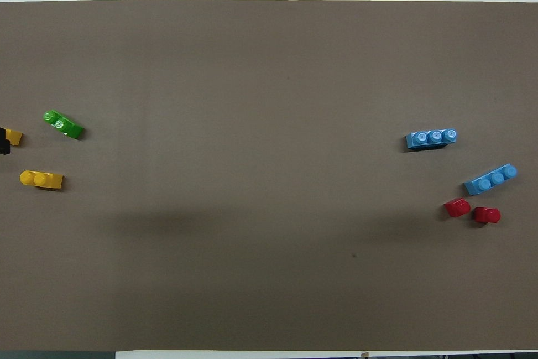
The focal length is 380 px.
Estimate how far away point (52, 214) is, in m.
0.842
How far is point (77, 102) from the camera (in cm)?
87.7
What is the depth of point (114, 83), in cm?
87.7
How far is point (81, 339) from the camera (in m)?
0.809
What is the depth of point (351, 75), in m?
0.880
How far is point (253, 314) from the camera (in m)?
0.818
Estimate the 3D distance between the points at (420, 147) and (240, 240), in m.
0.454
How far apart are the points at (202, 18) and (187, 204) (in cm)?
43.6
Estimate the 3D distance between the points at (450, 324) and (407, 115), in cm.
46.6
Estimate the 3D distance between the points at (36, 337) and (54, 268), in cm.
14.7
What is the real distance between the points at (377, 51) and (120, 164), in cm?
64.3
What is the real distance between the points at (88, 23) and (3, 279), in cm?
60.5
